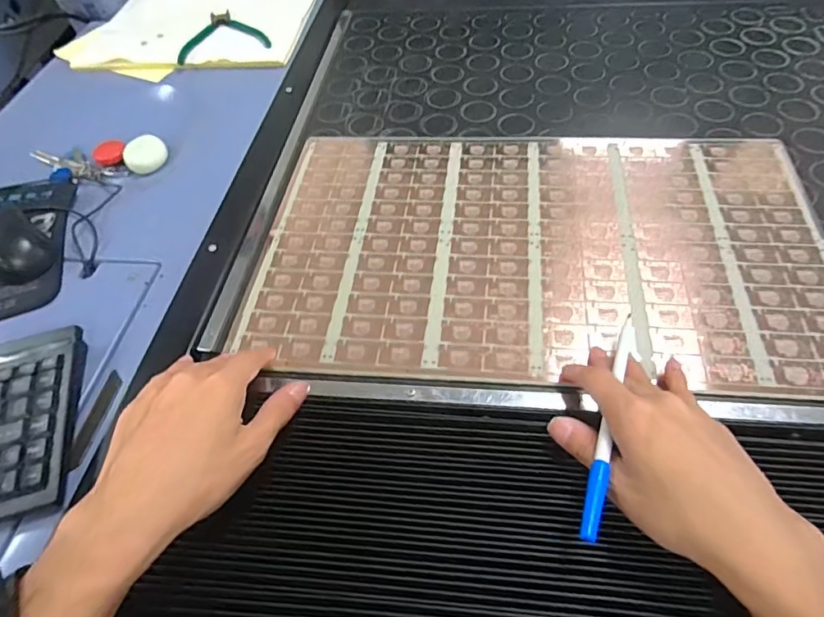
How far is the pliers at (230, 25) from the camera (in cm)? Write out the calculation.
Edge pixels: (176, 60), (271, 41)
True size parallel to the image plane ≈ 14.2 cm
Size in pixels = √((271 - 176)² + (60 - 41)²) = 97 px
Focal length ≈ 510 px
Depth = focal length · true size / size in pixels = 510 · 14.2 / 97 = 74.7 cm
